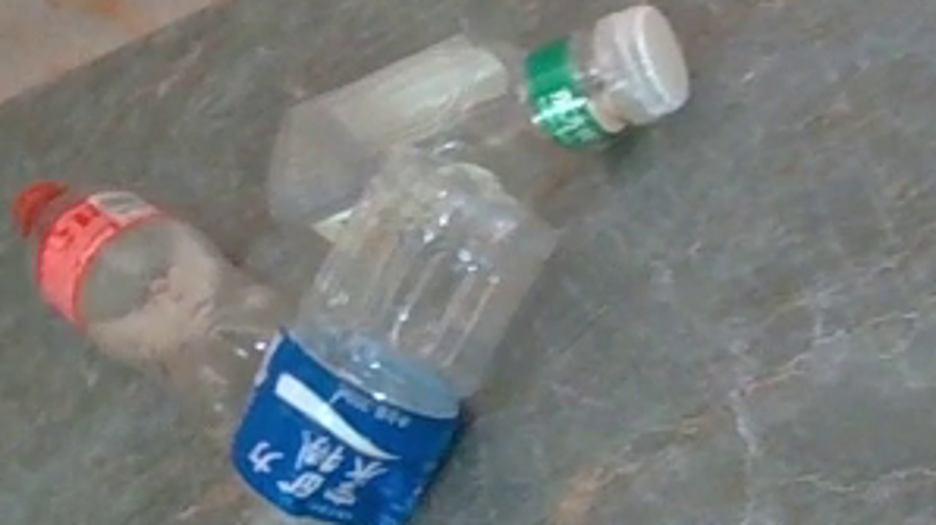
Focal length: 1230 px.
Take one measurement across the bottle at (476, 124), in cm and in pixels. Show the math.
Actual span ≈ 16.5 cm
Edge pixels: (270, 159), (686, 89)
Apparent span = √((686 − 270)² + (159 − 89)²) = 422 px
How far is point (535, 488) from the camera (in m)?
0.403
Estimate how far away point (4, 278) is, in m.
0.650
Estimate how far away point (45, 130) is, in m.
0.718
